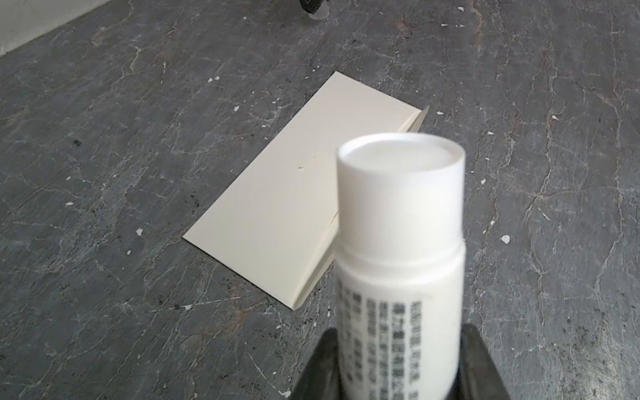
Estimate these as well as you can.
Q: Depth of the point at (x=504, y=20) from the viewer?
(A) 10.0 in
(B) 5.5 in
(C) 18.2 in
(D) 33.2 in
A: (C) 18.2 in
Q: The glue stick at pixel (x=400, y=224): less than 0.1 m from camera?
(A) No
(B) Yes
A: (B) Yes
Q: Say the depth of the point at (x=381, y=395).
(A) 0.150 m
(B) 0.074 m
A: (B) 0.074 m
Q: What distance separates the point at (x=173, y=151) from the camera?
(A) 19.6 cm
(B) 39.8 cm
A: (B) 39.8 cm
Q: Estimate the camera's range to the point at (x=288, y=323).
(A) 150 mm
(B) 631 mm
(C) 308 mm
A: (C) 308 mm
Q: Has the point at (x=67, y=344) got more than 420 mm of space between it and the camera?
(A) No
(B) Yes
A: (A) No
